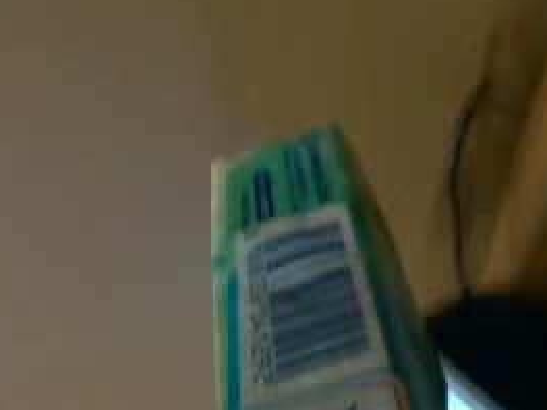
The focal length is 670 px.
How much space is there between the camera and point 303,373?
0.239 ft

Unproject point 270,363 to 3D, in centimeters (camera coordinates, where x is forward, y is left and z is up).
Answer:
(7.5, 0.0, -1.8)

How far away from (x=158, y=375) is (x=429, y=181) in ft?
0.580

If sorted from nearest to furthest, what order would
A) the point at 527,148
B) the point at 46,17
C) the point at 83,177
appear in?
the point at 46,17 → the point at 83,177 → the point at 527,148

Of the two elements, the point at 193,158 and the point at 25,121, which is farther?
the point at 193,158

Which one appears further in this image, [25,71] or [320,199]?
[25,71]

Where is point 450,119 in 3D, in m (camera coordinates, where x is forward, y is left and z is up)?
(0.296, -0.080, 0.039)

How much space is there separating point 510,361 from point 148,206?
0.166m

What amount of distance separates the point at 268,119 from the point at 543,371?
0.162 m

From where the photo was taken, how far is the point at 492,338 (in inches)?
11.40

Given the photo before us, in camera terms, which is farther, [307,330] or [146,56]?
[146,56]

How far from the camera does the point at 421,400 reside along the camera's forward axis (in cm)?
6.8

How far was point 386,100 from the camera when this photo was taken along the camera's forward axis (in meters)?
0.275

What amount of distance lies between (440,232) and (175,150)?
16.3 cm

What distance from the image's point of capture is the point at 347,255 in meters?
0.083

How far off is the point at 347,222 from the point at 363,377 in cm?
2.3

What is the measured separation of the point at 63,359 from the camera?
1.075 ft

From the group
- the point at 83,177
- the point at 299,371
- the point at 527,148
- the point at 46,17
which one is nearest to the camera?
the point at 299,371

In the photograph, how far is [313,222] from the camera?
89mm

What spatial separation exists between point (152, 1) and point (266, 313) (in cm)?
15.2

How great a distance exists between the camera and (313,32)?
24.0cm

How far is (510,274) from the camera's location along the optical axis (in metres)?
0.355

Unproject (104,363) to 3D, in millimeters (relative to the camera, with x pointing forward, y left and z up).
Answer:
(343, 81, -78)
